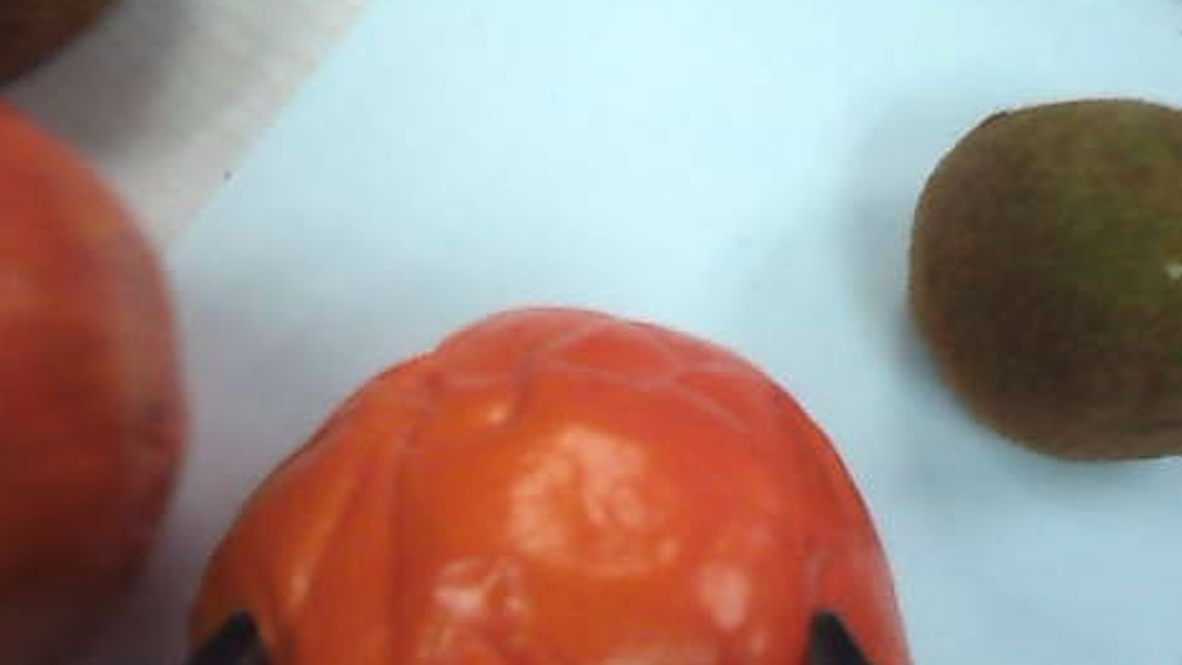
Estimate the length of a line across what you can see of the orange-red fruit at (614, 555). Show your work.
Real size ≈ 6.2 cm
Edge pixels: (215, 555), (882, 555)
Size in pixels = 882 - 215 = 667 px
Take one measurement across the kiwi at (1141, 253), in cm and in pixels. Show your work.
Real size ≈ 5.4 cm
Edge pixels: (1141, 103), (1141, 457)
Size in pixels = 457 - 103 = 354 px
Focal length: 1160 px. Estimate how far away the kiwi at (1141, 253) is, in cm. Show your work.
Depth = focal length · real size / size in pixels = 1160 · 5.4 / 354 = 17.7 cm
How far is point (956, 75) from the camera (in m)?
0.24
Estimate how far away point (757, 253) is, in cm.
20.6
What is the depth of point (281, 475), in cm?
10.5
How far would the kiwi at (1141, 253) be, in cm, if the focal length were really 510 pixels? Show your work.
Depth = focal length · real size / size in pixels = 510 · 5.4 / 354 = 7.8 cm
